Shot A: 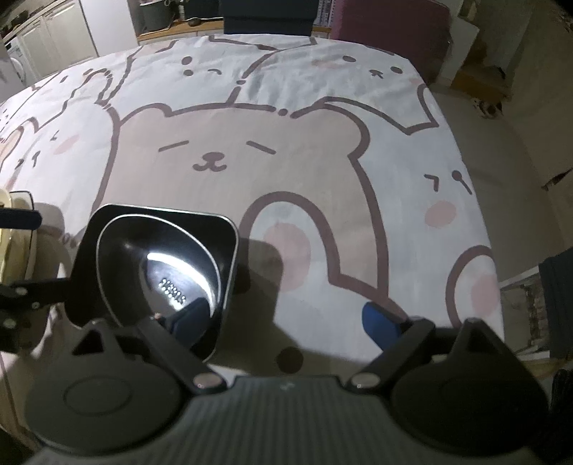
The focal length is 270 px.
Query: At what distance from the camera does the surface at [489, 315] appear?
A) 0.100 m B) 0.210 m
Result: B)
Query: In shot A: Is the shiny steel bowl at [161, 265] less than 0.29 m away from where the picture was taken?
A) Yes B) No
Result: A)
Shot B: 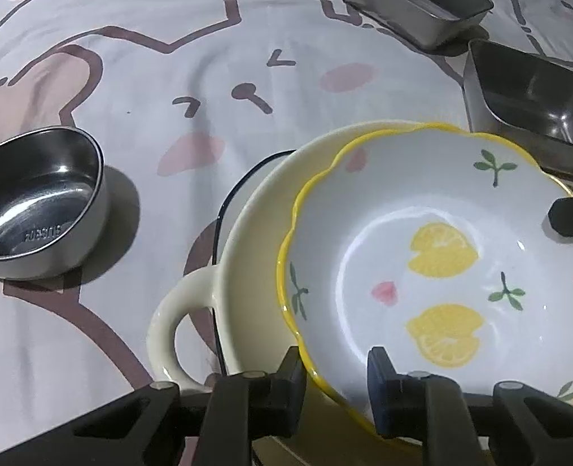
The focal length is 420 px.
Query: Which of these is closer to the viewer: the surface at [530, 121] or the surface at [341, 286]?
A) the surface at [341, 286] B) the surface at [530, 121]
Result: A)
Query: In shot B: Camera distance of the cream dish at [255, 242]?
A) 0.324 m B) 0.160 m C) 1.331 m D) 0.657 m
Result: B)
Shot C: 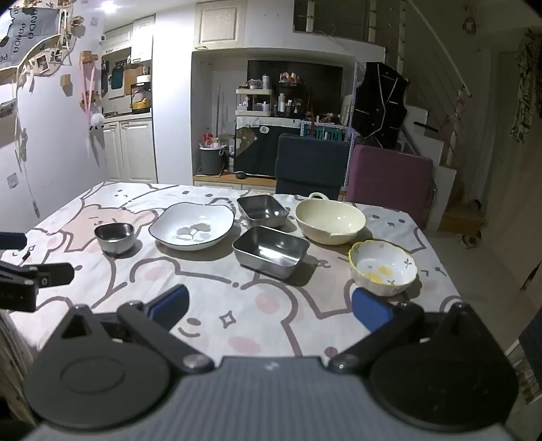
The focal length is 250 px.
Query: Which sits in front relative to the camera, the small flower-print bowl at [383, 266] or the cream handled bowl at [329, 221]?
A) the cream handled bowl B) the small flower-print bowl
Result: B)
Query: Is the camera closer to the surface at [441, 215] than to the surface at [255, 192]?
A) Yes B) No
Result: B)
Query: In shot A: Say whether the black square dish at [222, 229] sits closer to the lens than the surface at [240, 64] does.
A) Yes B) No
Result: A)
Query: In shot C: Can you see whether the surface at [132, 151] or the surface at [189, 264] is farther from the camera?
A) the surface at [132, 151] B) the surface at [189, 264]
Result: A)
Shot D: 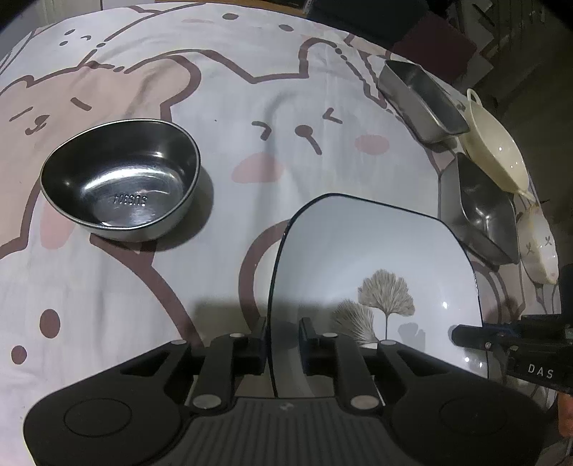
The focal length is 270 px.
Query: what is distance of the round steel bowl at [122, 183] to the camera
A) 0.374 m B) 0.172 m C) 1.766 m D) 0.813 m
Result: B)
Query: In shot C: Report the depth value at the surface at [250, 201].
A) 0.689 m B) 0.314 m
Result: A)
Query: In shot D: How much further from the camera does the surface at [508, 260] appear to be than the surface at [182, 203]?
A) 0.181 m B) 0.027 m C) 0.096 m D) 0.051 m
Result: C)
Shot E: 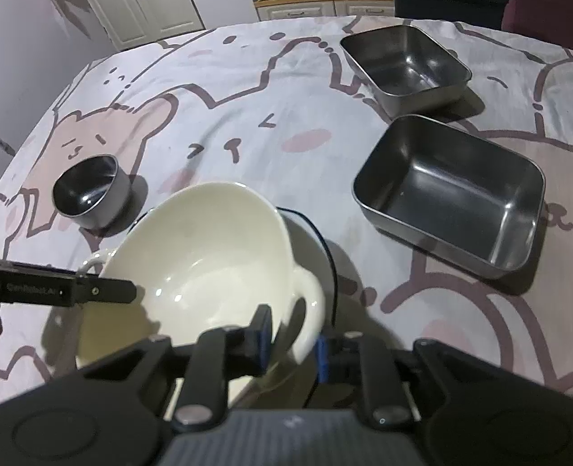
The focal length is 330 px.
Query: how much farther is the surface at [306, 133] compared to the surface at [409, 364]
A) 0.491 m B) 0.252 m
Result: B)
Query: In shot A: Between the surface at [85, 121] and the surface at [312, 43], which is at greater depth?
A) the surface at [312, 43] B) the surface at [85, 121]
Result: A)
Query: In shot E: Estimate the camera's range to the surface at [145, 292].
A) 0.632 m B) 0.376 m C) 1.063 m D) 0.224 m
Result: D)
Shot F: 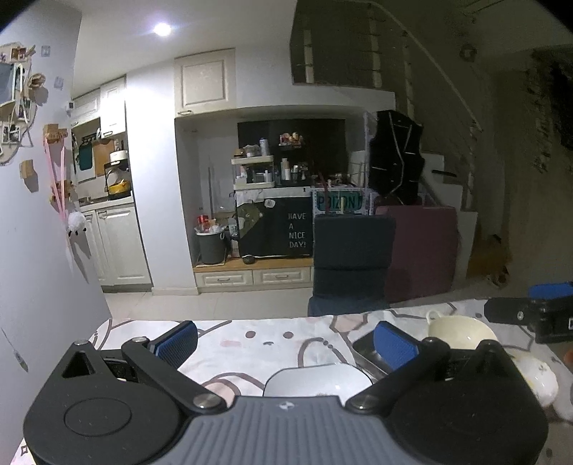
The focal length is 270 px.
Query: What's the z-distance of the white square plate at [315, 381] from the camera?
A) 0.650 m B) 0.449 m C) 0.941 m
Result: B)
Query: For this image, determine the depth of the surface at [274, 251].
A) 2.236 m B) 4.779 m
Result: A)
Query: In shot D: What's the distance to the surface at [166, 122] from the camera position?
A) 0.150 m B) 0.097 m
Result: A)
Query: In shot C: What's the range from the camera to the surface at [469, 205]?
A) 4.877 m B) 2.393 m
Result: B)
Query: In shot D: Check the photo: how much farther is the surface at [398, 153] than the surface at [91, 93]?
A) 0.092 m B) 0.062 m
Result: A)
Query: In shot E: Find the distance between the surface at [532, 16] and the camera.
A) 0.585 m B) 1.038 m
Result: B)
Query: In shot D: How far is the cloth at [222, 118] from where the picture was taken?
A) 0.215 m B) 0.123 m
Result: A)
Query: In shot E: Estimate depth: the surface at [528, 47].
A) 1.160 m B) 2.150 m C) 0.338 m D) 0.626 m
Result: C)
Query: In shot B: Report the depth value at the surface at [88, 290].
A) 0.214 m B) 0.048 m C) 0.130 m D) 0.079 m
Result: A)
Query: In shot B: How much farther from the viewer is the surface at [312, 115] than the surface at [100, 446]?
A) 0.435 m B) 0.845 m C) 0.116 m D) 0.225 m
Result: D)
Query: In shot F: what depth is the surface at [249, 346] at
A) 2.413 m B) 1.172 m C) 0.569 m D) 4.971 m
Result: C)
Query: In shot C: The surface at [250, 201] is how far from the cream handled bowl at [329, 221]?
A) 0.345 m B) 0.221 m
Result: B)
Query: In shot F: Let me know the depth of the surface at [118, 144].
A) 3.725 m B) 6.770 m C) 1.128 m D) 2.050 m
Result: D)
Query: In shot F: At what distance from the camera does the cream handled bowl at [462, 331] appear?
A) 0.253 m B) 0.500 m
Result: B)
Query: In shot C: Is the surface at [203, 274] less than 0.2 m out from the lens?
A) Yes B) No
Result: B)
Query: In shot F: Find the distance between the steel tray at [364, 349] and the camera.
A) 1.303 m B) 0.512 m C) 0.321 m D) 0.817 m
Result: B)
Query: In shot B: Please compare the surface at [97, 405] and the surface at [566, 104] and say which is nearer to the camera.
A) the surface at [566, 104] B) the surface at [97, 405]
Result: B)
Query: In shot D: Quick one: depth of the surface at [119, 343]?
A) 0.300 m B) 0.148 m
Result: B)
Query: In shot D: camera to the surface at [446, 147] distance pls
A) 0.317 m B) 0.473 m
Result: A)
